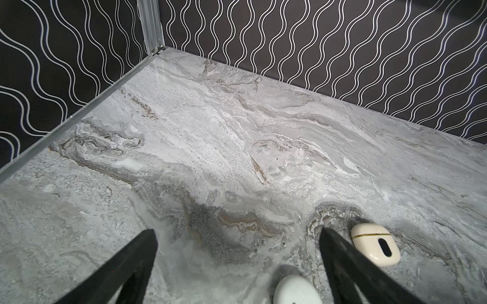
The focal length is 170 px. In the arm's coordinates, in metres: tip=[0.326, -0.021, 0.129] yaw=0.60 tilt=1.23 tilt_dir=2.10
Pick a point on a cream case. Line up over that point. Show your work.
Cream case: pixel (375, 243)
Going straight down, the gripper lands at: (215, 275)
Error right in the image ≈ 0.194 m
Error up in the image ≈ 0.031 m
Image right, in the arm's axes = (cos(yaw), sin(yaw)) = (cos(0.60), sin(0.60)) = (0.825, 0.565)
Image up, in the arm's axes = (-sin(yaw), cos(yaw)) = (-0.565, 0.825)
Move = error right × image right + error up × image up = 0.194 × (0.825, 0.565) + 0.031 × (-0.565, 0.825) = (0.143, 0.135) m
New position = tip + move = (0.326, -0.021) + (0.143, 0.135) = (0.469, 0.114) m
Length of the move = √(0.143² + 0.135²) = 0.197 m
Already lined up (within 0.02 m)? 0.197 ≥ 0.02, so no
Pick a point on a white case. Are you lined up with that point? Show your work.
White case: pixel (296, 290)
Going straight down, the gripper lands at: (215, 275)
Error right in the image ≈ 0.079 m
Error up in the image ≈ -0.013 m
Image right, in the arm's axes = (cos(yaw), sin(yaw)) = (cos(0.60), sin(0.60)) = (0.825, 0.565)
Image up, in the arm's axes = (-sin(yaw), cos(yaw)) = (-0.565, 0.825)
Move = error right × image right + error up × image up = 0.079 × (0.825, 0.565) + (-0.013) × (-0.565, 0.825) = (0.073, 0.034) m
New position = tip + move = (0.326, -0.021) + (0.073, 0.034) = (0.399, 0.013) m
Length of the move = √(0.073² + 0.034²) = 0.081 m
Lined up (within 0.02 m)? 0.081 ≥ 0.02, so no
